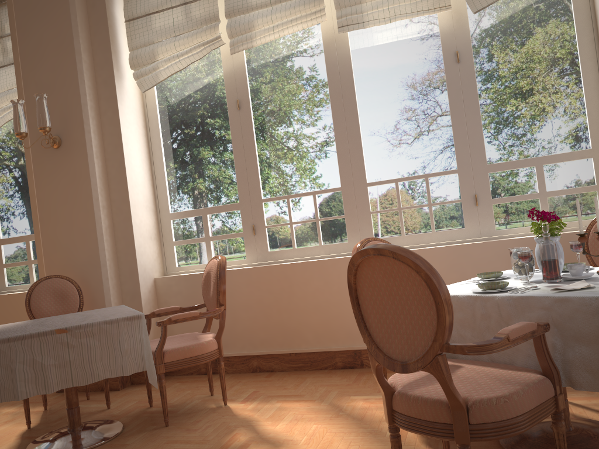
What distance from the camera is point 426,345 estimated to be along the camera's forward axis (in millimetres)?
1560

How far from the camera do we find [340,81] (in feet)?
12.6

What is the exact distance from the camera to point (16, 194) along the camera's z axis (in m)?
4.82

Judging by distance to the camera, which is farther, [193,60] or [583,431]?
[193,60]

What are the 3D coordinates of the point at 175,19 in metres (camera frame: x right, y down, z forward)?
(-0.96, -1.64, 4.02)

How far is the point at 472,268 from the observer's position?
3440 mm

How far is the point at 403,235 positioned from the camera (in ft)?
12.2

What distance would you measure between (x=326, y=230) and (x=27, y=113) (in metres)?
2.55

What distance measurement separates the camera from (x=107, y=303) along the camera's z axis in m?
3.94

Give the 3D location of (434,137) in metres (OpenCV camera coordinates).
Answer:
(0.95, -0.66, 3.65)

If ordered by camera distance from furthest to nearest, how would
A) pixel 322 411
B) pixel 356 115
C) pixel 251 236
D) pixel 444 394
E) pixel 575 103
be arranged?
pixel 251 236
pixel 356 115
pixel 575 103
pixel 322 411
pixel 444 394

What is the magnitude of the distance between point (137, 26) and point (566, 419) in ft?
12.9

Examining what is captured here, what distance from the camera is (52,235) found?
4071mm

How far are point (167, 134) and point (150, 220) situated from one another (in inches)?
28.7

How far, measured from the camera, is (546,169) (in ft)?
11.3

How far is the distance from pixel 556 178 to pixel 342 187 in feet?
4.73

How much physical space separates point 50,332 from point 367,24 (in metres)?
2.76

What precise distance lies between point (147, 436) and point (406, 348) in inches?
73.1

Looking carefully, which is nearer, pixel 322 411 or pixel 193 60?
pixel 322 411

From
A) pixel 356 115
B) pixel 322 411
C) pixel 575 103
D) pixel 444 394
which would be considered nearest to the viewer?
pixel 444 394

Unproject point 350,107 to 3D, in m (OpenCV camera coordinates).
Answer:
(0.37, -0.91, 3.82)

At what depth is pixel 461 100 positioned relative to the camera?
3574mm

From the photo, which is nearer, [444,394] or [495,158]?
[444,394]
